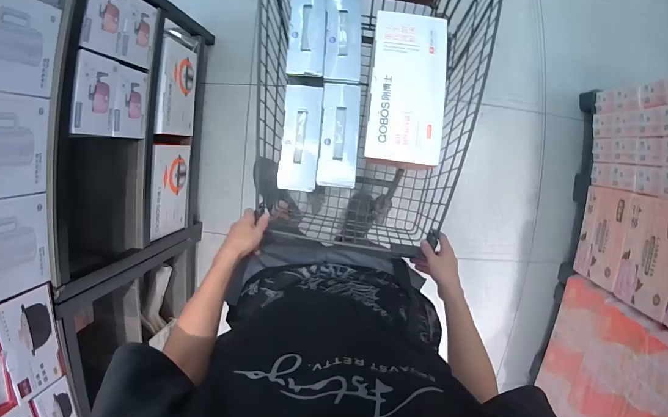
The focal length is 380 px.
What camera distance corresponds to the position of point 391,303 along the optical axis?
0.520 m

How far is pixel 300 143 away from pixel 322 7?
0.977ft

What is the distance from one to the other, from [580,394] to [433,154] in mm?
1148

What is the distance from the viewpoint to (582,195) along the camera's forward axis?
1.336 meters

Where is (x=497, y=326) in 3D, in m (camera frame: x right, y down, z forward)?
(0.752, 0.540, 1.538)

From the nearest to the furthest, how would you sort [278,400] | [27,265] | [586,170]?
1. [278,400]
2. [27,265]
3. [586,170]

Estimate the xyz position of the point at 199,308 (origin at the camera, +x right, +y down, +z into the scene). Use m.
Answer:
(-0.187, 0.146, 0.500)

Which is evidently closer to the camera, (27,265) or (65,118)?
(27,265)

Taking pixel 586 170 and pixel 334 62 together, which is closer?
pixel 334 62

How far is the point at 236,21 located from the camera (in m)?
1.339

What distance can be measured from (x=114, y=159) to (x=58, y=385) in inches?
25.91

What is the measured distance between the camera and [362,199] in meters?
1.478

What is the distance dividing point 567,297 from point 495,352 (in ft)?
1.460

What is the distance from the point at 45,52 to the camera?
1.725 feet

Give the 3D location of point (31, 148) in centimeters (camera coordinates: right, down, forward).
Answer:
(-57.1, -10.4, 54.0)

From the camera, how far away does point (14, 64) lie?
17.94 inches

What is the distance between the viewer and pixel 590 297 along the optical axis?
3.843ft

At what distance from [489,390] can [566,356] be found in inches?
44.56

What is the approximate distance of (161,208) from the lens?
1132 mm

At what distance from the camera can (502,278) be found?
1490 millimetres

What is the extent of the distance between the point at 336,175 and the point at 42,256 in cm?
63.6

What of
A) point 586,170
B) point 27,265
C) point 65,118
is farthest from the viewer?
point 586,170

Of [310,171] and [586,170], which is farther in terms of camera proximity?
[586,170]
